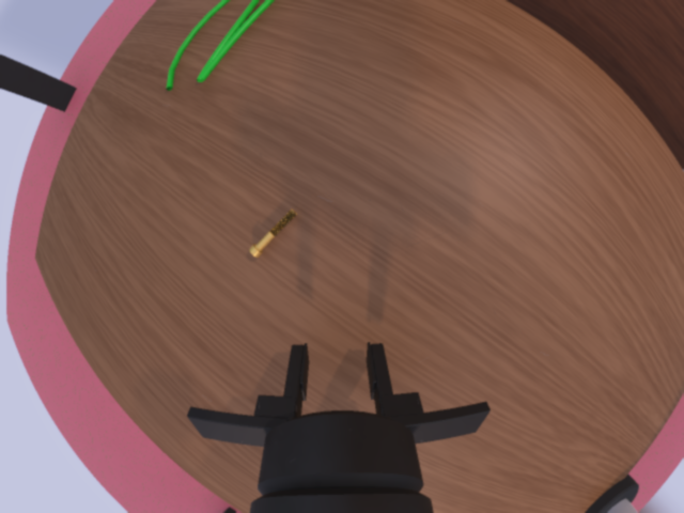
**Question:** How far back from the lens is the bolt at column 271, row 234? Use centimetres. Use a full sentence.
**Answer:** The range from the camera to the bolt at column 271, row 234 is 15.7 centimetres.

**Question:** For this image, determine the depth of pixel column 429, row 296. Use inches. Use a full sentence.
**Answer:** From the viewpoint of this photo, pixel column 429, row 296 is 5.9 inches away.

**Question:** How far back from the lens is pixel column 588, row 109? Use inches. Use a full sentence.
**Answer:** The depth of pixel column 588, row 109 is 4.9 inches.

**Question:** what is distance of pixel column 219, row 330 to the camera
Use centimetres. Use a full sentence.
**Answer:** The z-distance from the camera to pixel column 219, row 330 is 17.2 centimetres.

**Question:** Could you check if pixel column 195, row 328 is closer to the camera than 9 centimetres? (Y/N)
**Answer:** N.

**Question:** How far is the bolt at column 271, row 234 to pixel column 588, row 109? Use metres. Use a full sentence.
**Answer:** As the crow flies, the bolt at column 271, row 234 to pixel column 588, row 109 is 0.253 metres.

